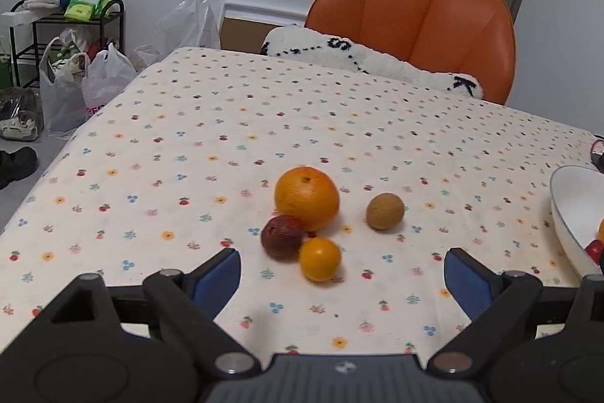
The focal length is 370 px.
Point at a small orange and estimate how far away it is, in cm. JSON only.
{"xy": [318, 256], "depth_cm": 20.4}
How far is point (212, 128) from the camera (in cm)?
31.5
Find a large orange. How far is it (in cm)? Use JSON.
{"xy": [307, 195], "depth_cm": 22.7}
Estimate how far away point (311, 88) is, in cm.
42.6
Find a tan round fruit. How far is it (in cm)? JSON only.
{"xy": [385, 209], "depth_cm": 25.3}
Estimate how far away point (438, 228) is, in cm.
27.7
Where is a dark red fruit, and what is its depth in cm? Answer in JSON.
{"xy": [282, 233], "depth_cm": 21.0}
